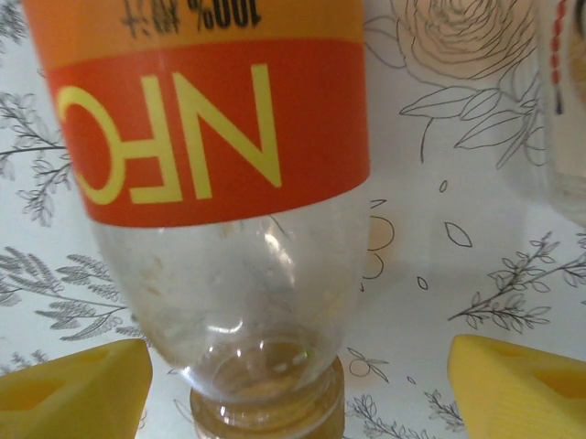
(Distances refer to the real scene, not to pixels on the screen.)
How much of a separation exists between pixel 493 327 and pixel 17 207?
163 mm

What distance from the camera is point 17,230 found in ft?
0.416

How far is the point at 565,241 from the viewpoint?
0.320 ft

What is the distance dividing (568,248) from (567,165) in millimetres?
23

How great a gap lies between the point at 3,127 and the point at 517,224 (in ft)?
0.536

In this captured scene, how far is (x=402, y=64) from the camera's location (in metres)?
0.094

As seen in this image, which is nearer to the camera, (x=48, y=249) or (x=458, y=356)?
(x=458, y=356)

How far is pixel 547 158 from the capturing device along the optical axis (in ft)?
0.306

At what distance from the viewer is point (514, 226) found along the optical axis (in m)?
0.099

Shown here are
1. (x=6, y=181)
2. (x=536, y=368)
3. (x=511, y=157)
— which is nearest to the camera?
(x=536, y=368)

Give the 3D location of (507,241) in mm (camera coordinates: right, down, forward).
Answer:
(60, 6, 100)

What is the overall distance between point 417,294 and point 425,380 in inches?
1.19

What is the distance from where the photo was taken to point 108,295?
127mm

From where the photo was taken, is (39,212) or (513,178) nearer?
(513,178)

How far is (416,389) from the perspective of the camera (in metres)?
0.116

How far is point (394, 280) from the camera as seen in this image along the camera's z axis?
0.108 meters

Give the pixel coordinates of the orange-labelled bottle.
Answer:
[220,183]

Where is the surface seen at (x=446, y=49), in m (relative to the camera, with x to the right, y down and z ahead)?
(0.039, -0.044, 0.091)
